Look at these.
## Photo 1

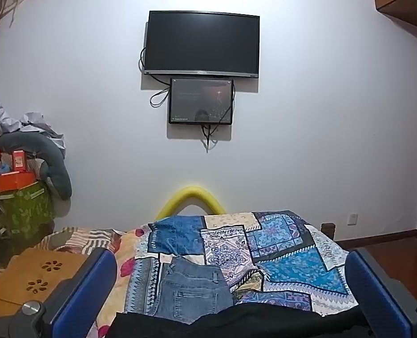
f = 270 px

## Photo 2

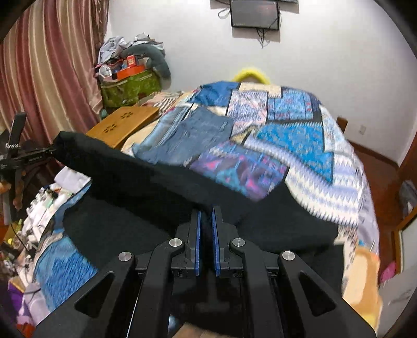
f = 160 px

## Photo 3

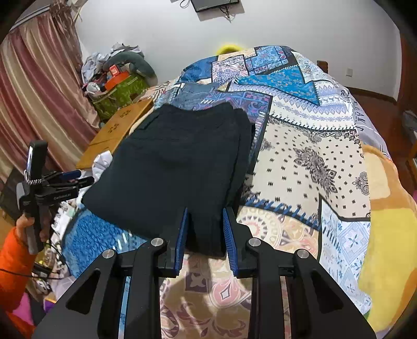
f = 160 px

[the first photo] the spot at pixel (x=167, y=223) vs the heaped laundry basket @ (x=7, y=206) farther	The heaped laundry basket @ (x=7, y=206).
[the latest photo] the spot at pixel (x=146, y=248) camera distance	0.07m.
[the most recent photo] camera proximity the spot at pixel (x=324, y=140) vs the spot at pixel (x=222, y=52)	The spot at pixel (x=324, y=140).
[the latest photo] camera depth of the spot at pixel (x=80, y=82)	1.27m.
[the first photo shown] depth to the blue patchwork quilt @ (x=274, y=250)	0.93m.
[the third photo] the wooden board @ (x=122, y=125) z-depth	0.74m.
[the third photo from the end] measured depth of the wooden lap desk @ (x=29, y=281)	0.68m.
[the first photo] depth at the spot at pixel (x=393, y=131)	1.88m.
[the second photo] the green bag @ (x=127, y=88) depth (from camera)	1.26m.
